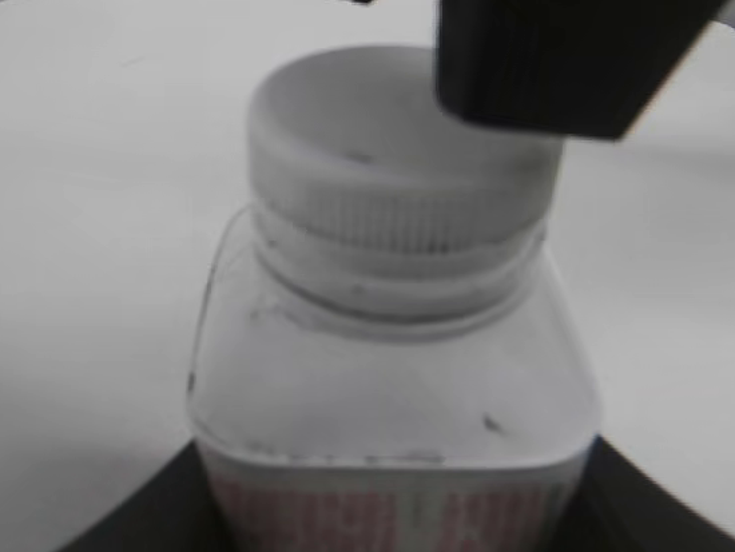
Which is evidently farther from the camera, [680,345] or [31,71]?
[31,71]

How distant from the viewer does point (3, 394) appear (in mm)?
190

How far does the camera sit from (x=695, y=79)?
0.46 m

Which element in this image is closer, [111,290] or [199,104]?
[111,290]

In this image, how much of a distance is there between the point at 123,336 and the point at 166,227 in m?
0.06

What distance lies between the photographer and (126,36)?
413mm

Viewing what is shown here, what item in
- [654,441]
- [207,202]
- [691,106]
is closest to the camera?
[654,441]

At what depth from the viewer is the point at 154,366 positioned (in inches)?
8.10

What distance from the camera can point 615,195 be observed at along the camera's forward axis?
1.009ft

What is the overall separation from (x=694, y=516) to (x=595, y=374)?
0.461 ft

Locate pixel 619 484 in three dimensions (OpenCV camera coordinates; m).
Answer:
(0.032, 0.026, 0.085)

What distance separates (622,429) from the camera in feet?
0.65

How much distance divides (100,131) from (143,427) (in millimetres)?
177

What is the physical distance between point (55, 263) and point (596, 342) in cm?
19.1

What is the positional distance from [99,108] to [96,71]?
0.05 metres

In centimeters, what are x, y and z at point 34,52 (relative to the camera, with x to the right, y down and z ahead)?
(-18.9, -12.7, 37.4)

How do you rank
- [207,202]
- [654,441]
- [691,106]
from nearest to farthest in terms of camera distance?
[654,441] < [207,202] < [691,106]

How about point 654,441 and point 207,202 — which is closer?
point 654,441

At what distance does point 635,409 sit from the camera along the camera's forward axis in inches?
8.09

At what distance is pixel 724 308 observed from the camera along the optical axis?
25.6cm

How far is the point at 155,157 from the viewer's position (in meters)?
0.30

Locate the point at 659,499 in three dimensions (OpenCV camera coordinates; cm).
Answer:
(3.6, 2.7, 8.2)

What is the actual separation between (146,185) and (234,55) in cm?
16.0
